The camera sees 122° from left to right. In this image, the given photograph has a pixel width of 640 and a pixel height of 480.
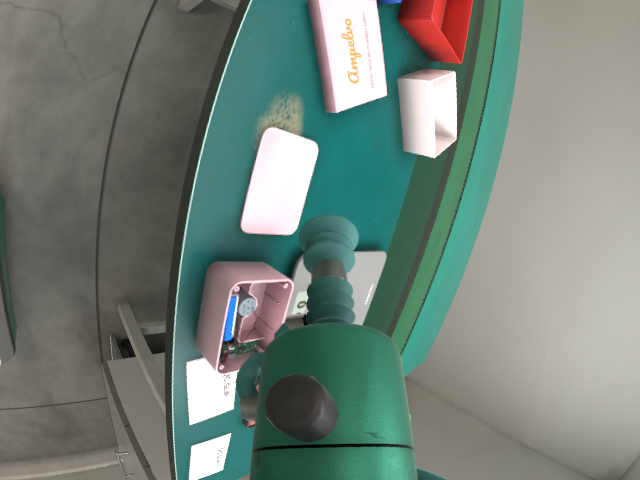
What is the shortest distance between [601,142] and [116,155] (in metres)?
2.801

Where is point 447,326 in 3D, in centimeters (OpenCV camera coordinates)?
(105.7, 71.7, 226.9)

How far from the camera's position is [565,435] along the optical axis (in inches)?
57.10

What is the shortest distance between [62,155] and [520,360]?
285.0 cm

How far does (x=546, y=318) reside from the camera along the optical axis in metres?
1.726

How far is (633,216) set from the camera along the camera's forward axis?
4.187ft

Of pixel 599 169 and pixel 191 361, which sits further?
pixel 599 169

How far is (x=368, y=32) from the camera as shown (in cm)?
30.6

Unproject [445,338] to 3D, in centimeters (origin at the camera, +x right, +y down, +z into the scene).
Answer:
(105.0, 82.4, 227.3)

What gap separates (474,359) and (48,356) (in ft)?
8.825

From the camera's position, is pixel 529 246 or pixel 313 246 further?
pixel 529 246

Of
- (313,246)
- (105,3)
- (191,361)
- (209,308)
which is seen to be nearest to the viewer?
(313,246)

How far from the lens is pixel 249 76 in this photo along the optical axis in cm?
25.0

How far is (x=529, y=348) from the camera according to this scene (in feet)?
5.879

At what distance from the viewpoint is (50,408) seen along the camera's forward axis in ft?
2.434

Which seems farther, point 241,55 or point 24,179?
point 24,179

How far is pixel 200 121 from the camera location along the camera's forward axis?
255 mm

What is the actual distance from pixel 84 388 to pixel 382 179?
134.0cm

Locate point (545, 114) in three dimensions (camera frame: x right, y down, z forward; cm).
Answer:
(173.4, -96.5, 171.2)

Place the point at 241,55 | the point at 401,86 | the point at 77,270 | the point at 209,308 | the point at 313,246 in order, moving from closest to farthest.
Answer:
the point at 313,246 → the point at 241,55 → the point at 209,308 → the point at 401,86 → the point at 77,270

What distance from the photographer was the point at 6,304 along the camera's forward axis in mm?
482

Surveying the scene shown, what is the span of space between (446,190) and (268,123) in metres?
0.540

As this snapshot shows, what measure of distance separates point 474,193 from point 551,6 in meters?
2.504
